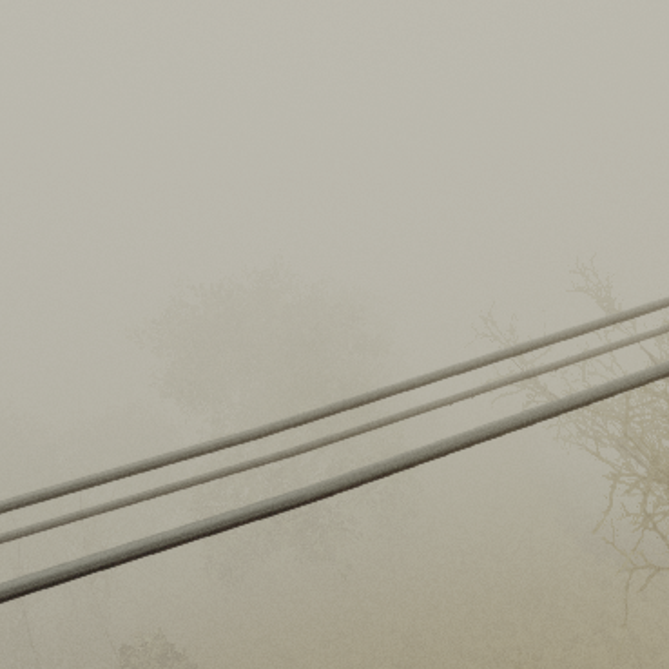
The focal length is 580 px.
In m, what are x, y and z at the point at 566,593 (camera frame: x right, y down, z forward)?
(8.94, 10.18, 22.53)

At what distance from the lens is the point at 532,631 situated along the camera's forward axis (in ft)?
69.0

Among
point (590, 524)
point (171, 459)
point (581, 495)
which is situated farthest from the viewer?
point (581, 495)

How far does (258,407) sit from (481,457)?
2092cm

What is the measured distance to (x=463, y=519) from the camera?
34.8m

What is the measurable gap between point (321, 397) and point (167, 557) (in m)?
29.6

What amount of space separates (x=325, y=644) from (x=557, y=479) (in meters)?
19.2

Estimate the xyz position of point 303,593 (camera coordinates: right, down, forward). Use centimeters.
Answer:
(-168, 1404, 3082)

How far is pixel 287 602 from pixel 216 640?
4153 mm

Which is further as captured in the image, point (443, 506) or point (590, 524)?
point (443, 506)

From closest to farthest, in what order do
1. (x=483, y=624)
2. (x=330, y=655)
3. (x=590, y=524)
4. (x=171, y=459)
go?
(x=171, y=459), (x=483, y=624), (x=330, y=655), (x=590, y=524)

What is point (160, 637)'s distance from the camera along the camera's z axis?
2479cm

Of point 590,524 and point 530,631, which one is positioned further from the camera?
point 590,524

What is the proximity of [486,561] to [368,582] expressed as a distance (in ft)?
22.1

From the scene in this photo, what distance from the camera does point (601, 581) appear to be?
22.7 metres

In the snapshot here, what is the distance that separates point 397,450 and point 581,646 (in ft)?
46.2

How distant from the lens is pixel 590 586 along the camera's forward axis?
22048 millimetres

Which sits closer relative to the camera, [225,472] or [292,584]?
[225,472]
